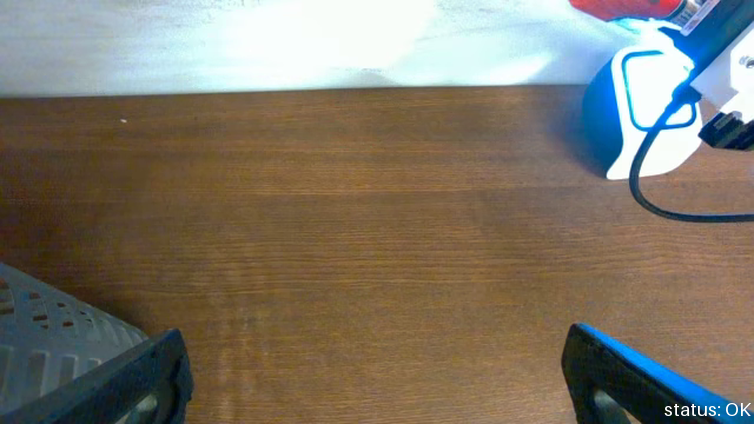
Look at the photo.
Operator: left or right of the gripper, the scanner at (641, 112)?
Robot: Right, no doubt.
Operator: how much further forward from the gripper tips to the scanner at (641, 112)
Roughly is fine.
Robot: 13 inches.
